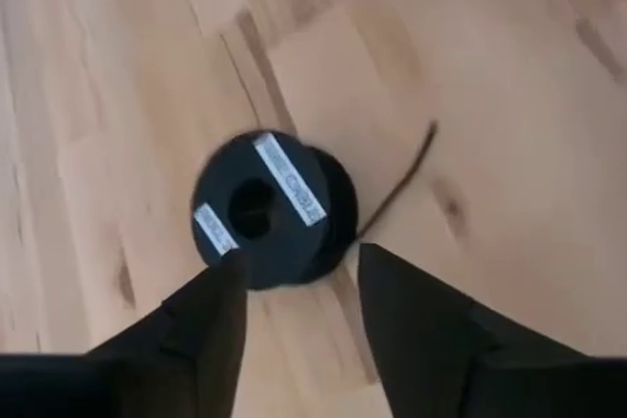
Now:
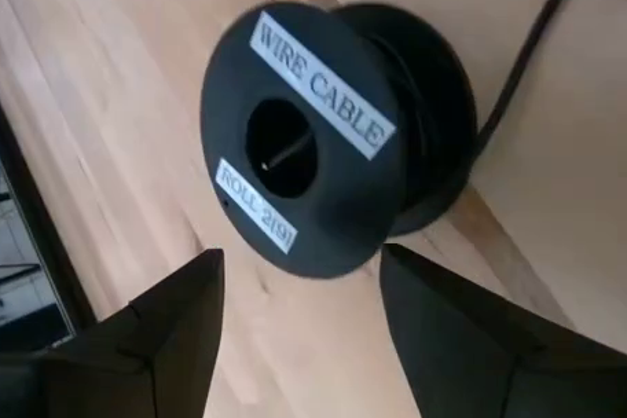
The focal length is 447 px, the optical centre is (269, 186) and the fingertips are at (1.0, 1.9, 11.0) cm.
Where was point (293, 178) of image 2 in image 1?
[251, 228]
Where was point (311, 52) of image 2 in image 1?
[291, 163]
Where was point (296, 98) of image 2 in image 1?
[275, 185]
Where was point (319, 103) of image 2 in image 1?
[289, 192]
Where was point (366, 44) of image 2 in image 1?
[322, 170]
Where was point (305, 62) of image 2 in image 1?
[287, 167]
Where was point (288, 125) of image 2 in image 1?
[258, 197]
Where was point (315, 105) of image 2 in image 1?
[286, 192]
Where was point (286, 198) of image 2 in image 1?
[245, 238]
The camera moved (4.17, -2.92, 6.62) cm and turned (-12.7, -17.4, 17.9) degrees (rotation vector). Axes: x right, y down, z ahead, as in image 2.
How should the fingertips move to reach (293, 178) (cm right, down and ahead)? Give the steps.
Match in image 1: (251, 228)
Lens distortion: small
With the camera's turn undone = (251, 228) rotated by (12.7, 17.4, -17.9) degrees = (387, 111)
Shift in x = 387 - 293 = 94 px
Pixels from centre = 387 - 269 = 118 px
Depth = (focal length · move right - pixels from centre · move ahead) / shift = (447 · 4.17 - 118 · 6.62) / 94 = (1863.99 - 781.16) / 94 = 1082.83 / 94 = 11.5 cm
Right of the camera = (x - centre x) · depth / focal length = (293 - 269) · 11.5 / 447 = 0.6 cm
Down from the camera = (y - centre y) · depth / focal length = (178 - 186) · 11.5 / 447 = -0.2 cm
Offset = (right, down, depth) - fingertips = (0.6, -0.2, 11.5) - (1.0, 1.9, 11.0) = (-0.4, -2.1, 0.5) cm
Would closing now pinch that exact spot? no
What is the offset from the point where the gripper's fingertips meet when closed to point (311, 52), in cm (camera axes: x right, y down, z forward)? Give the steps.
Match in image 1: (291, 163)
Lens distortion: small
With the camera's turn undone = (291, 163) rotated by (12.7, 17.4, -17.9) degrees = (410, 28)
Shift in x = 410 - 311 = 99 px
Pixels from centre = 410 - 269 = 141 px
Depth = (focal length · move right - pixels from centre · move ahead) / shift = (447 · 4.17 - 141 · 6.62) / 99 = (1863.99 - 933.42) / 99 = 930.57 / 99 = 9.4 cm
Right of the camera = (x - centre x) · depth / focal length = (311 - 269) · 9.4 / 447 = 0.9 cm
Down from the camera = (y - centre y) · depth / focal length = (52 - 186) · 9.4 / 447 = -2.8 cm
Offset = (right, down, depth) - fingertips = (0.9, -2.8, 9.4) - (1.0, 1.9, 11.0) = (-0.1, -4.7, -1.6) cm
Would closing now pinch that exact spot? no
